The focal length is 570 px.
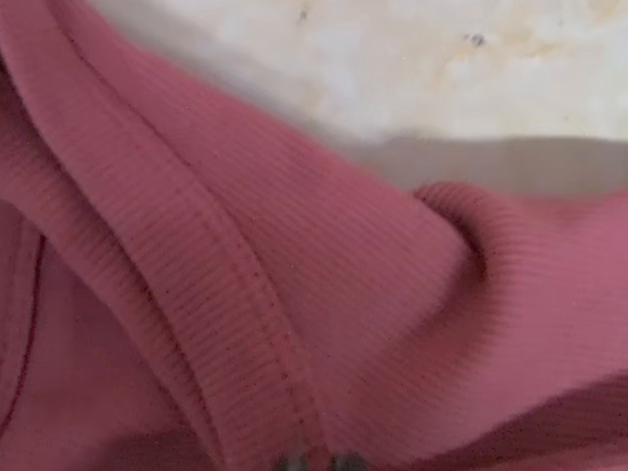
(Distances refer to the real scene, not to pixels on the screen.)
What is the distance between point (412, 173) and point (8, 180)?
8.8 centimetres

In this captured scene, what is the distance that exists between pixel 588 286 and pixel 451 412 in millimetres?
38

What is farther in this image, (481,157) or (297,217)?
(481,157)

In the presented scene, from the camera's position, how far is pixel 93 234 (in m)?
0.114

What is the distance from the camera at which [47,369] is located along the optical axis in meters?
0.122

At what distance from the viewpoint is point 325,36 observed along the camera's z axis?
0.139 meters

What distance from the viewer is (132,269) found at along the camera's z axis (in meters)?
0.114

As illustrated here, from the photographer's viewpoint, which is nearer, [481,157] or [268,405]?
[268,405]

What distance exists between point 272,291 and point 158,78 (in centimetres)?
4.7

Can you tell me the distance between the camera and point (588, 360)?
12.5cm

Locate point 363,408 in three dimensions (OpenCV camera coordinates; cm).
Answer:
(1.0, 3.2, 11.9)

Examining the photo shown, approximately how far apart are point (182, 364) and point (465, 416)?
57mm

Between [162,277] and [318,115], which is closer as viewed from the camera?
[162,277]

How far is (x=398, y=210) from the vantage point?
119mm

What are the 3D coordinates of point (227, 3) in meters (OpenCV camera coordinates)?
(-0.022, -0.055, 0.138)

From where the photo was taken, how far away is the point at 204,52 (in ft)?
0.447

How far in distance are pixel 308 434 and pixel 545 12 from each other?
11.4cm

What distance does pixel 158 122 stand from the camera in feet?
0.378

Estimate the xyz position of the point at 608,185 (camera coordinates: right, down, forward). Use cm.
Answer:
(7.2, -1.2, 14.0)

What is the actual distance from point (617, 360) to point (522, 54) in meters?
0.071

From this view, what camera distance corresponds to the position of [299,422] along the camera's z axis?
0.109 metres
